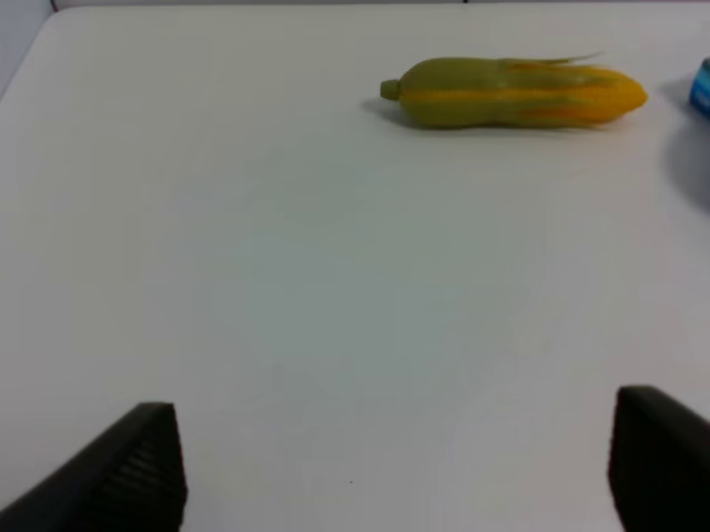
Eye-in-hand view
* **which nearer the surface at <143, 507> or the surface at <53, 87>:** surface at <143, 507>
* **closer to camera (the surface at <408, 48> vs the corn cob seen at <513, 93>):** corn cob seen at <513, 93>
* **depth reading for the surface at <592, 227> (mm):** 441
